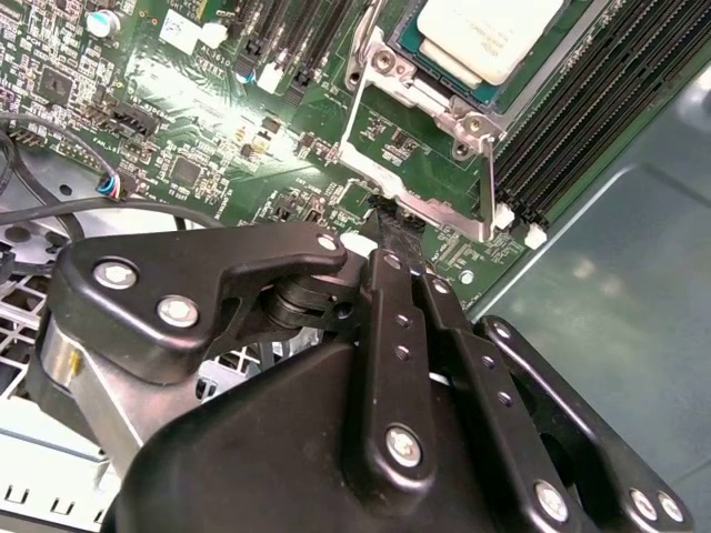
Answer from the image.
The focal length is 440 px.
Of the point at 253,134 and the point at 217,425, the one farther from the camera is the point at 253,134.
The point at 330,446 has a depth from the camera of 6.5 centimetres.
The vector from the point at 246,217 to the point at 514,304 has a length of 13.9 centimetres.
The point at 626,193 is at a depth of 18.9 centimetres.
